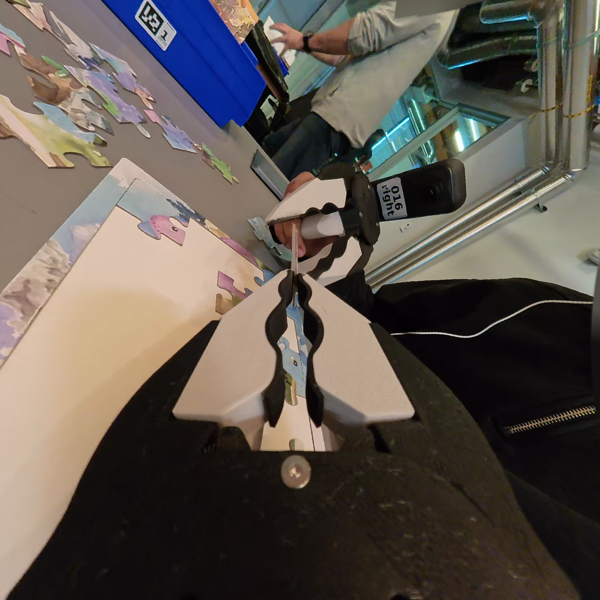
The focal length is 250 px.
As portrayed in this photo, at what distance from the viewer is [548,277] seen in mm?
2235

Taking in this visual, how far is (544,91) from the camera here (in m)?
2.113

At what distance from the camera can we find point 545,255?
7.659ft

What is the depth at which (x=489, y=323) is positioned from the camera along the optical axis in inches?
11.76

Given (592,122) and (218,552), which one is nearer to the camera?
(218,552)

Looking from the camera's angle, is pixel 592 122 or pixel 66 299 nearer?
pixel 66 299

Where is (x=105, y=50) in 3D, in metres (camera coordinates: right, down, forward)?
(-0.199, -0.256, 0.258)

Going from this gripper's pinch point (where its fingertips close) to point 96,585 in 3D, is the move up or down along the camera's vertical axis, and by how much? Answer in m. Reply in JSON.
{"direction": "down", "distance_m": 0.057}

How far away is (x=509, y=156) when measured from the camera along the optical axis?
2.666m

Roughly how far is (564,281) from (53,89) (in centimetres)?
313.7

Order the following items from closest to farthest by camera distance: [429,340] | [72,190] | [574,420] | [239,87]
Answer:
[72,190] → [574,420] → [429,340] → [239,87]

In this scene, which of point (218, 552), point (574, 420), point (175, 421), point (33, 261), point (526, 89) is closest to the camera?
point (218, 552)

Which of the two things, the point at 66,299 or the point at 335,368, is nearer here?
the point at 335,368

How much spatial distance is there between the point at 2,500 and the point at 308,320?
0.111 m

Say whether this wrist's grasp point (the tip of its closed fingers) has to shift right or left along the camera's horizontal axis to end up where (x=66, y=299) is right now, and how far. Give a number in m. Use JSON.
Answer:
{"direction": "left", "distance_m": 0.108}

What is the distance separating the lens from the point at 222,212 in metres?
0.282

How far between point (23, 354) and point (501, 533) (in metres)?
0.152

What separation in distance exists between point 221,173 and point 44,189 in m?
0.230

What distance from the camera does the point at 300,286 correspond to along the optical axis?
0.125 meters

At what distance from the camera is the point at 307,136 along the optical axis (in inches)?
50.30

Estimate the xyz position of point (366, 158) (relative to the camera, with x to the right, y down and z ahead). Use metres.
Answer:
(1.026, -2.190, 3.908)

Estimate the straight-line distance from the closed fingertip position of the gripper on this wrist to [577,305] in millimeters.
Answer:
327

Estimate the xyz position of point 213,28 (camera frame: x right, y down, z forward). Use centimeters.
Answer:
(-11.6, -36.4, 33.8)

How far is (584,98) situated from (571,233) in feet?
3.446

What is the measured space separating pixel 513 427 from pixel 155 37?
0.627 metres

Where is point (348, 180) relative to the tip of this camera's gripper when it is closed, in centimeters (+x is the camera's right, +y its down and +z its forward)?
(4.6, -9.8, 8.4)

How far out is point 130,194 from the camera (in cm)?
18.3
